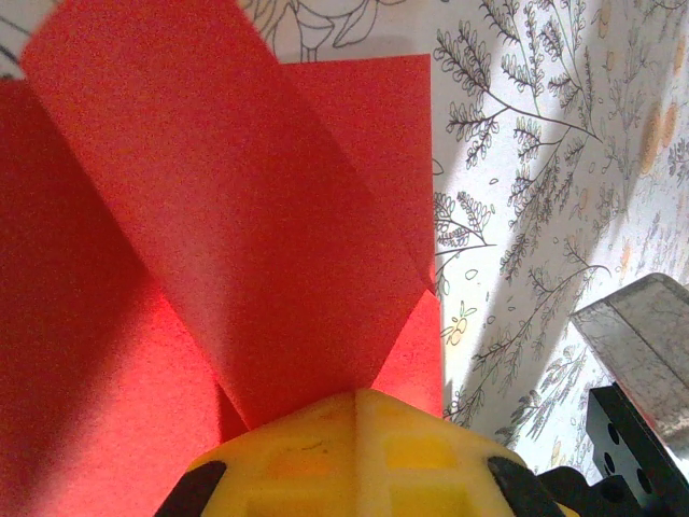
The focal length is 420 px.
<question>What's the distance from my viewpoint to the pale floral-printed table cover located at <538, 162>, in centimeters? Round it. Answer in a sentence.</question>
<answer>The pale floral-printed table cover located at <538, 162> lies at roughly 14cm from the camera.</answer>
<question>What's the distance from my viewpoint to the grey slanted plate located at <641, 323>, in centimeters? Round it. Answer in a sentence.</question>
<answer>The grey slanted plate located at <641, 323> lies at roughly 9cm from the camera.</answer>
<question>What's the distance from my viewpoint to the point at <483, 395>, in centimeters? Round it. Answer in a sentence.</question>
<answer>The point at <483, 395> lies at roughly 14cm from the camera.</answer>
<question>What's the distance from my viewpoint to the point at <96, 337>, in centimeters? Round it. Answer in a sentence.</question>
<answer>The point at <96, 337> lies at roughly 6cm from the camera.</answer>
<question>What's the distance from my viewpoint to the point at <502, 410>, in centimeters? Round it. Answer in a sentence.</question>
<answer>The point at <502, 410> lies at roughly 16cm from the camera.</answer>
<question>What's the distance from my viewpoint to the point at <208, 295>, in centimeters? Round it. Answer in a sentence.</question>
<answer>The point at <208, 295> lies at roughly 6cm from the camera.</answer>
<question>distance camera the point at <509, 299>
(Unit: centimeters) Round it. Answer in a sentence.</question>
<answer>The point at <509, 299> is at a depth of 14cm.</answer>
